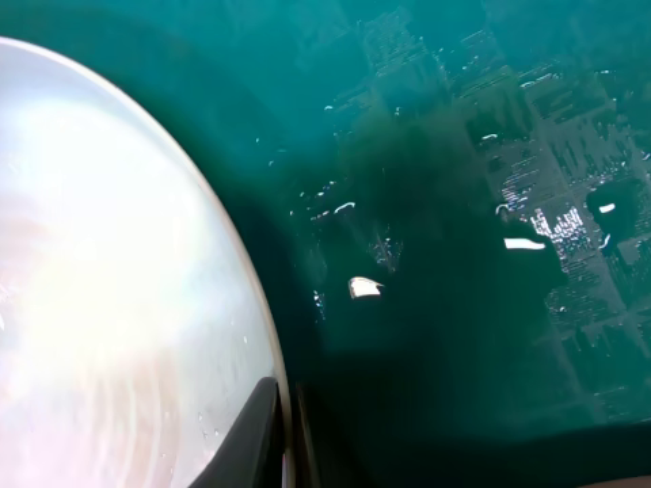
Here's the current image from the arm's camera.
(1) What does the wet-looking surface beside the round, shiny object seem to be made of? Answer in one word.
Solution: Plastic
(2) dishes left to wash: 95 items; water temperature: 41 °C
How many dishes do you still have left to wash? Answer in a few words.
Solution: 95 items
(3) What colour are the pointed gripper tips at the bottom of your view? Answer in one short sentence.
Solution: They are black.
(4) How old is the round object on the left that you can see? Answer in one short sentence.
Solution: I can't tell its age from the photo.
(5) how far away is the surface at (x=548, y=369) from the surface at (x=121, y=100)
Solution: Approximately 11.3 centimetres.
